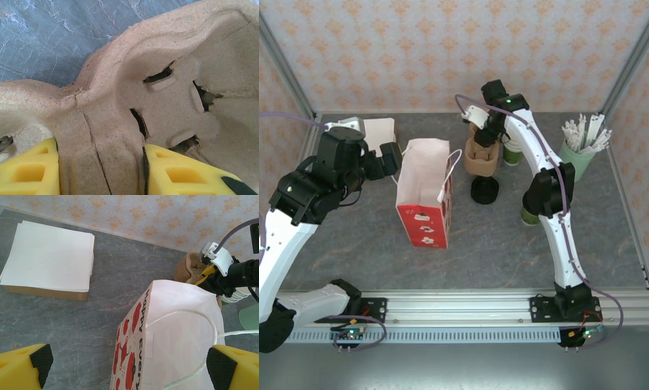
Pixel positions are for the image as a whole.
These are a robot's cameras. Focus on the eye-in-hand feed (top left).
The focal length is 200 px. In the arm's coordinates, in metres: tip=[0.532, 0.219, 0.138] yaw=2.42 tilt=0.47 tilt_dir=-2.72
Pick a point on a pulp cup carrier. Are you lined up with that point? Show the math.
Pulp cup carrier: pixel (155, 59)
Spot straight below the gripper: (107, 153)
Error right in the image ≈ 0.023 m
Error up in the image ≈ 0.043 m
Image right, in the arm's axes = (cos(yaw), sin(yaw)) = (cos(2.42), sin(2.42)) = (-0.751, 0.661)
Image up, in the arm's axes = (-sin(yaw), cos(yaw)) = (-0.661, -0.751)
Move = error right * image right + error up * image up = 0.023 * (-0.751, 0.661) + 0.043 * (-0.661, -0.751) = (-0.046, -0.017) m
New position = tip + move = (0.532, 0.219) + (-0.046, -0.017) = (0.486, 0.202) m
Distance to move = sqrt((-0.046)^2 + (-0.017)^2) = 0.049 m
Lined up (within 0.02 m)? 0.049 >= 0.02, so no
